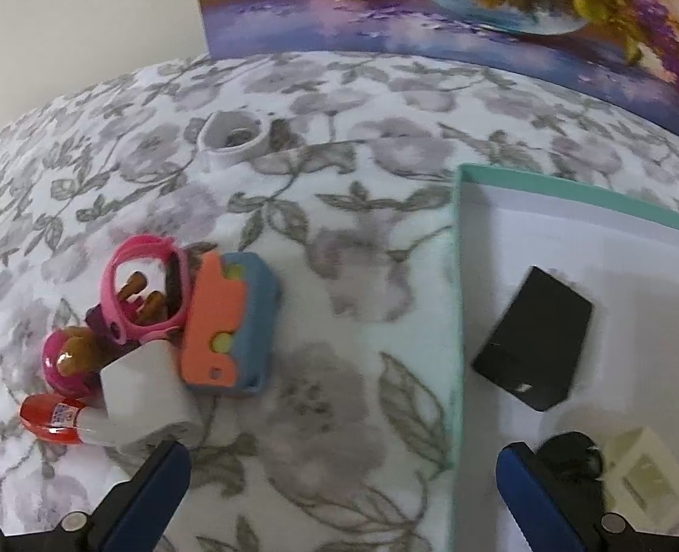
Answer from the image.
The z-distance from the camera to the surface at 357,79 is 30.0 centimeters.
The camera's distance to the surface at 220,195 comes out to 22.9 centimeters.
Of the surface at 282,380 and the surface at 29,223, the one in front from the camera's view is the surface at 282,380.
